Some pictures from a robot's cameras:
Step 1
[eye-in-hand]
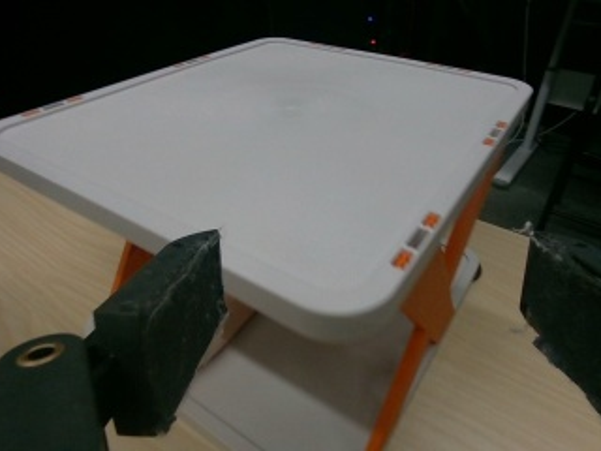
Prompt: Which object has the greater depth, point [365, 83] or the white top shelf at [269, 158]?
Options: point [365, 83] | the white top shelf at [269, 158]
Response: point [365, 83]

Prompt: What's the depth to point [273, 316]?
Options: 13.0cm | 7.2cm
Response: 13.0cm

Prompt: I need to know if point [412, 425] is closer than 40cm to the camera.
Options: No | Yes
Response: Yes

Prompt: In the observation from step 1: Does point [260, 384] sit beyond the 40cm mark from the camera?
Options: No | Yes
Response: No

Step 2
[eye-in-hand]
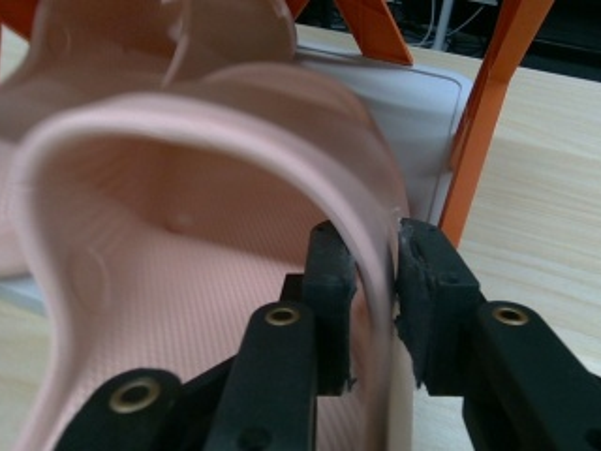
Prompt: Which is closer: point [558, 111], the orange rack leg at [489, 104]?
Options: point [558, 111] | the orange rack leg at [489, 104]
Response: the orange rack leg at [489, 104]

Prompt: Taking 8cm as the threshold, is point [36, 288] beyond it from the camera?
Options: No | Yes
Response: Yes

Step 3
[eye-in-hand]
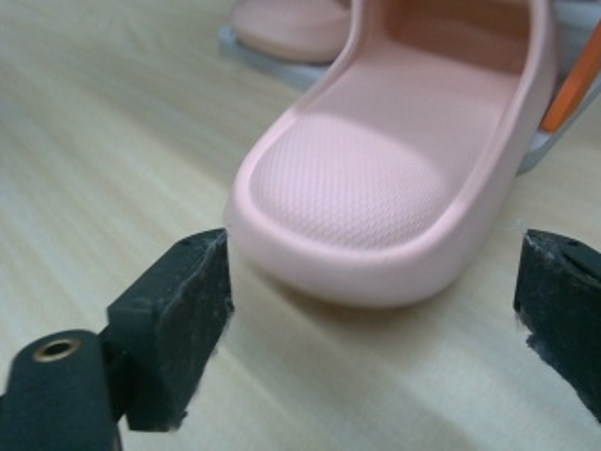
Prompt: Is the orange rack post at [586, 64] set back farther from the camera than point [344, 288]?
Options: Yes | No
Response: Yes

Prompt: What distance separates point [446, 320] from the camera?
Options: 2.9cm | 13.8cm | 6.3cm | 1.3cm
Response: 13.8cm

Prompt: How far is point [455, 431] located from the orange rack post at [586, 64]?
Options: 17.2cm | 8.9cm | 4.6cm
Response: 17.2cm

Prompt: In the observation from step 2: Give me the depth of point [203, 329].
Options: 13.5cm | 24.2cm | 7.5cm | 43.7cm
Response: 13.5cm

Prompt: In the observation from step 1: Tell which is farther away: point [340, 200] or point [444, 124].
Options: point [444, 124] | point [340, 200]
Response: point [444, 124]

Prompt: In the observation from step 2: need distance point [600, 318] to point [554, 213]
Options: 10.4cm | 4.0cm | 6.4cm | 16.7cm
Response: 6.4cm

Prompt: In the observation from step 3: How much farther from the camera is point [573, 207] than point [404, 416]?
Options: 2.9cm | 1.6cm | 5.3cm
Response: 5.3cm

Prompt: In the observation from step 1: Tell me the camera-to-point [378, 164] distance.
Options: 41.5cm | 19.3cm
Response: 19.3cm

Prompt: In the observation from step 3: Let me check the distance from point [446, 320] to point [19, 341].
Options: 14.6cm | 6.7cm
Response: 14.6cm

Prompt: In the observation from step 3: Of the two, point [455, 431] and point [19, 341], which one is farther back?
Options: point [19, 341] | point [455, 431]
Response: point [19, 341]

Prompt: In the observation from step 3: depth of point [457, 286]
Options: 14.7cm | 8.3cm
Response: 14.7cm

